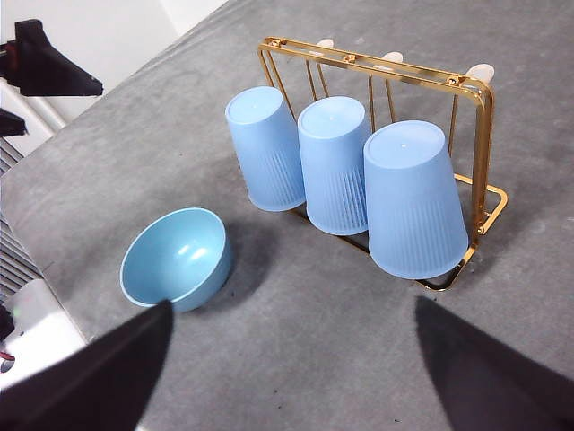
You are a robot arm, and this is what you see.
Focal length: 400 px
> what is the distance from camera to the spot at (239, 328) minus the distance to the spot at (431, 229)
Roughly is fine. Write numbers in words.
eleven centimetres
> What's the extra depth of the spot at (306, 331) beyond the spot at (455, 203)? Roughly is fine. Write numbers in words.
eight centimetres
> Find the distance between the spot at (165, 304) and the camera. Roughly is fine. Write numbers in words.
twelve centimetres
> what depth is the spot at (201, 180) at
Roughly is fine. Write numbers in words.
fifty-seven centimetres
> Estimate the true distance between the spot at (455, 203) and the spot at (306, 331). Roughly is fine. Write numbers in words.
eighteen centimetres
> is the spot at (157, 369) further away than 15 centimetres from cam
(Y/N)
N
